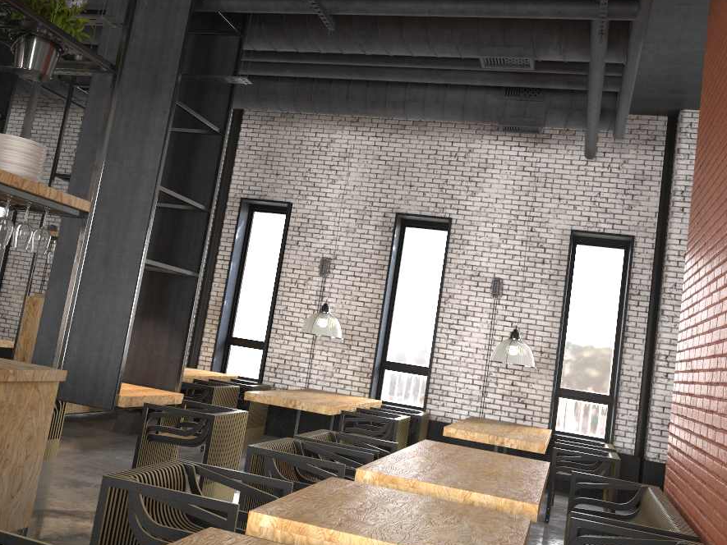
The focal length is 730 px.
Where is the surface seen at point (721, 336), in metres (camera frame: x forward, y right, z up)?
(4.01, 1.98, -0.35)

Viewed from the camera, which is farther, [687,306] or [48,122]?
[48,122]

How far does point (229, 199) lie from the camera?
11065 mm

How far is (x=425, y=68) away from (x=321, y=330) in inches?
128

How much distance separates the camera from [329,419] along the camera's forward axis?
1012cm

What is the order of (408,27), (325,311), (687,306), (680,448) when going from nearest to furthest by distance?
(680,448)
(687,306)
(408,27)
(325,311)

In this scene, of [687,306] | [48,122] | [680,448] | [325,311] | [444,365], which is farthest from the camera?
[48,122]

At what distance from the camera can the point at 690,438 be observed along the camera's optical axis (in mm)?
4660

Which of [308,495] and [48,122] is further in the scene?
[48,122]

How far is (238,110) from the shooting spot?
36.7ft

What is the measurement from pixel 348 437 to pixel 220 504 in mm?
2870

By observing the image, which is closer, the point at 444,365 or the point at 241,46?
the point at 241,46

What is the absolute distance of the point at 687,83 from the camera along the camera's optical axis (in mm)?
8348

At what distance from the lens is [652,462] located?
866 centimetres

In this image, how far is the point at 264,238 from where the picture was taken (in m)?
11.1

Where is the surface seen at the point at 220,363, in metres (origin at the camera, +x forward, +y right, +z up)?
(10.90, -2.12, -1.34)

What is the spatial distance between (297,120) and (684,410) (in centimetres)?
747

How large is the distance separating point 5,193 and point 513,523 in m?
3.00

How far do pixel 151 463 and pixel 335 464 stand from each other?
2398 mm

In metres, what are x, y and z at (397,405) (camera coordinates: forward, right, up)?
(10.16, 0.47, -1.85)

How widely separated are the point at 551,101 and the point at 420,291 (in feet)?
11.1

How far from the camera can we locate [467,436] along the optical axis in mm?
7262

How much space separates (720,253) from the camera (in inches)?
169
